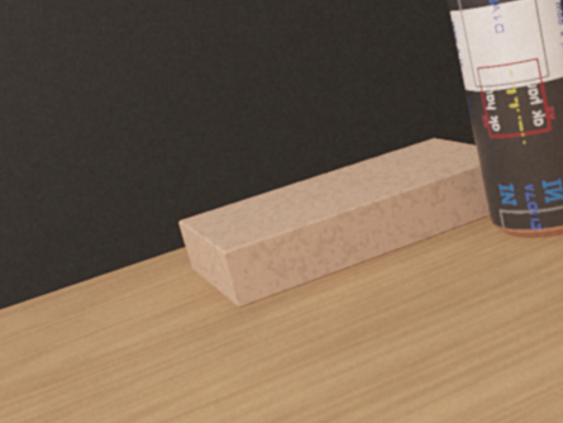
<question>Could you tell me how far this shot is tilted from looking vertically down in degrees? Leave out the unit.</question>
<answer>76</answer>
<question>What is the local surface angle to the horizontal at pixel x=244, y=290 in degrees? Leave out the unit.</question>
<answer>90</answer>
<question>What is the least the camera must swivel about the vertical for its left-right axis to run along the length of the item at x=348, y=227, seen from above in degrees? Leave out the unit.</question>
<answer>20</answer>
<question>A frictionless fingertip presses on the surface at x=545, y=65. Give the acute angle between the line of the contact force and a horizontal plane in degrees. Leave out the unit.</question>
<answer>0</answer>
